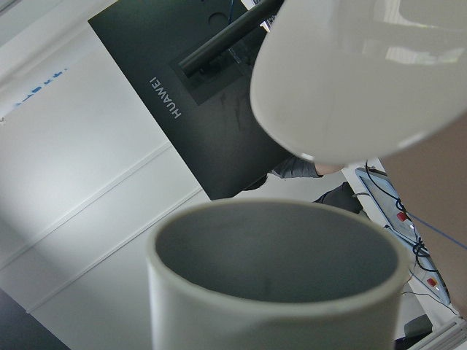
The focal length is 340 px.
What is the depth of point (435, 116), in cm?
19.4
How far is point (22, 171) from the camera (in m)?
2.465
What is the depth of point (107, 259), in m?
2.702
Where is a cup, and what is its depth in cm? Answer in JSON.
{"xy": [257, 273], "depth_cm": 15.3}
